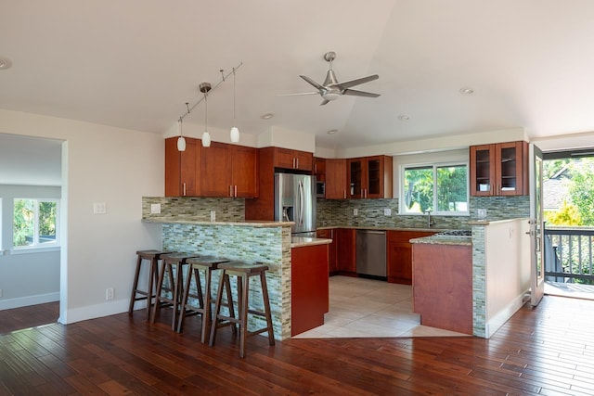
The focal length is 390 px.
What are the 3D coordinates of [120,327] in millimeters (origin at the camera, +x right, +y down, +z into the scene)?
(-1795, 1319, 3932)

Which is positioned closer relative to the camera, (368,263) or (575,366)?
(575,366)

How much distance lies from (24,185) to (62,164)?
2779mm

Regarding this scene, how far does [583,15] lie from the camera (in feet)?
10.5

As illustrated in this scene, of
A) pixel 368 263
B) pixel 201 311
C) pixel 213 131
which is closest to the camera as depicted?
pixel 201 311

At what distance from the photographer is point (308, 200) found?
5.99 meters

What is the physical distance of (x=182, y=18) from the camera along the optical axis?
308cm

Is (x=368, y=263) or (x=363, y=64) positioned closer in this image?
(x=363, y=64)

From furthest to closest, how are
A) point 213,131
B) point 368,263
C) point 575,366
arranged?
point 368,263 → point 213,131 → point 575,366

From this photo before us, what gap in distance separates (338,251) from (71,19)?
5.23 m

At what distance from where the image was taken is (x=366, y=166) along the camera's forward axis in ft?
22.4

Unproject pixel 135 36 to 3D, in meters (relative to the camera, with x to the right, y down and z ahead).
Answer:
(-1.32, -1.31, 3.15)

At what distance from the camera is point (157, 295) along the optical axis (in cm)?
418

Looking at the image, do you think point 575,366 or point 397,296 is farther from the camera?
point 397,296

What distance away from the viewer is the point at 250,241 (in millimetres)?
3801

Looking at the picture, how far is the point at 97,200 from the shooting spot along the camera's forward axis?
14.2ft

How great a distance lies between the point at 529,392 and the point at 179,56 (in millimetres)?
3758

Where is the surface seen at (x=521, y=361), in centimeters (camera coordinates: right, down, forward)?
(174, 127, 300)

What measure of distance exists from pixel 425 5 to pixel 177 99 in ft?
8.65

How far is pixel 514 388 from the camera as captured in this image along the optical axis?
2549 mm

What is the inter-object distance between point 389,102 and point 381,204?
2.40 meters

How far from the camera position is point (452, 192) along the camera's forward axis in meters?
6.33

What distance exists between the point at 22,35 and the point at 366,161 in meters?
5.13
